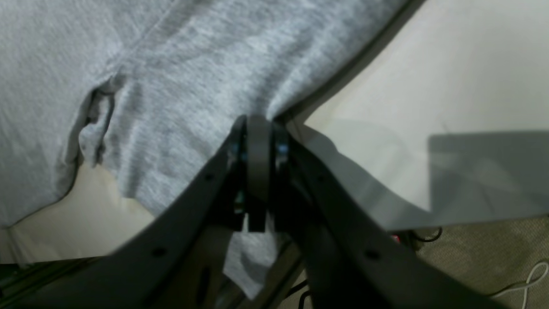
Q1. Compute the depth of the carpet at x=485, y=260 in camera coordinates. Give it in m.
A1. About 0.73 m.

Q2. Does the gap between the lens and the spot at x=40, y=246 exceed 0.22 m? (Y/N)
A2. Y

Q3. Range to the spot at x=112, y=177 (m)?
A3. Roughly 0.19 m from the viewpoint.

Q4. Quick one: depth of the spot at x=88, y=172 (m)?
A4. 0.21 m, roughly.

Q5. When you look at this photo, can you tell me which of the two, the spot at x=342, y=204 or the spot at x=2, y=229, is positioned farther away from the camera that took it?
A5. The spot at x=2, y=229 is the farther one.

Q6. Which of the two, the spot at x=68, y=237 or the spot at x=193, y=211, is further from the camera?
A6. Probably the spot at x=68, y=237.

